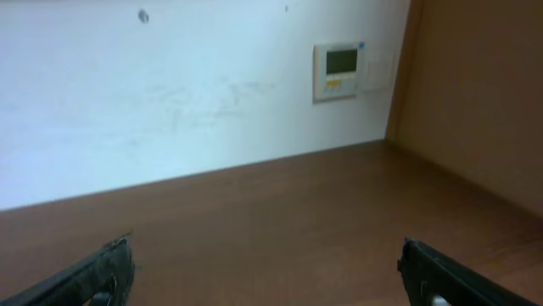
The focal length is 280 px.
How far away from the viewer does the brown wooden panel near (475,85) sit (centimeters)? Around 53.6 centimetres.
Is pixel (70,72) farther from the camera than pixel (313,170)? No.
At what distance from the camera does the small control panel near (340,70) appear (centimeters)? Around 64.8 centimetres.
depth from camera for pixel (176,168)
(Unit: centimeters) Around 62.9 centimetres.
